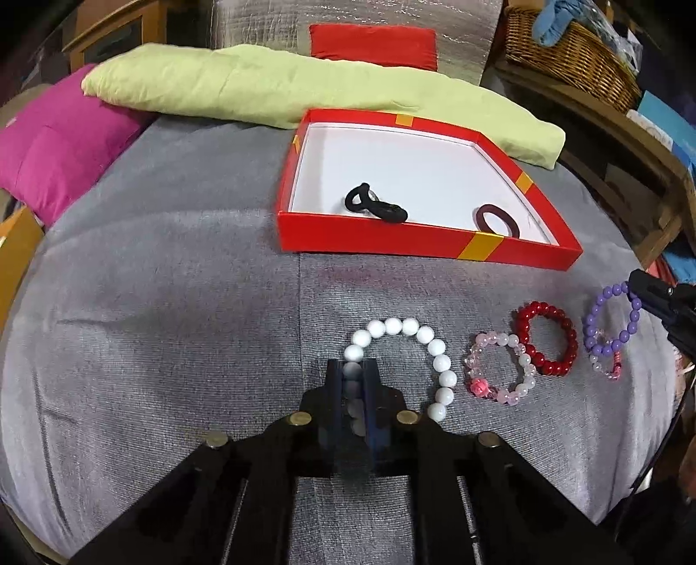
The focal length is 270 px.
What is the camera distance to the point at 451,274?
0.173 metres

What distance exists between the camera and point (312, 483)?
0.318ft

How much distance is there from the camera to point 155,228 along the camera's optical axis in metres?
0.176

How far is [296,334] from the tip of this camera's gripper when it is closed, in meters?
0.032

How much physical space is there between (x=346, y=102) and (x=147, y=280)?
0.330 m

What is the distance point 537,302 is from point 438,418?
0.384 feet

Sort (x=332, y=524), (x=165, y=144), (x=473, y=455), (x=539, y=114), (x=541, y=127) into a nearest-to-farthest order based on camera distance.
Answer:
(x=473, y=455) → (x=332, y=524) → (x=165, y=144) → (x=541, y=127) → (x=539, y=114)

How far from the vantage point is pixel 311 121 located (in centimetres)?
30.6

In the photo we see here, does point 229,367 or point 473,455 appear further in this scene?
point 229,367

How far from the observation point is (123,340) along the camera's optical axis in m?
0.118

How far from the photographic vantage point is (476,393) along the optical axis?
122mm

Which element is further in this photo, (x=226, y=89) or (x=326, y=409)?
(x=226, y=89)

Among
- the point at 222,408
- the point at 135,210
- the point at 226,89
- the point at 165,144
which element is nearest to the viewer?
the point at 222,408

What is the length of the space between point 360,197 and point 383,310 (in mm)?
68

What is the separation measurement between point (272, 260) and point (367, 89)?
320 mm

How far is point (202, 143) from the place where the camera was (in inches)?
10.78

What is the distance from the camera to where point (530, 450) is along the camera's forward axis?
0.347ft

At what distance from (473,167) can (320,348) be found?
0.297 metres

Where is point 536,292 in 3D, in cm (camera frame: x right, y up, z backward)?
(15.0, 0.5, -17.3)

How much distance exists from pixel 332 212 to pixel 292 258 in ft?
0.166

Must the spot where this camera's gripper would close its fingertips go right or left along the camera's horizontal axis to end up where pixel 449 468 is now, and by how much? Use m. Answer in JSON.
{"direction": "right", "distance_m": 0.027}

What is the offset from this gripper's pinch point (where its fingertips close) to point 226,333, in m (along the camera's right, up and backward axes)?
(-0.065, 0.016, -0.003)

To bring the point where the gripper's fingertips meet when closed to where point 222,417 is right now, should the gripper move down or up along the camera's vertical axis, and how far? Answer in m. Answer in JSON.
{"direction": "down", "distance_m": 0.022}

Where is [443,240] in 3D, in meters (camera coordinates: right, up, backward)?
(0.062, 0.037, -0.163)

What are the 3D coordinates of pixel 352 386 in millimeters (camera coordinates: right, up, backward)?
(2, -42, -122)

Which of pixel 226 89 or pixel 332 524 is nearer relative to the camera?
pixel 332 524

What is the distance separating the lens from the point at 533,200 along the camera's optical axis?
0.235 metres
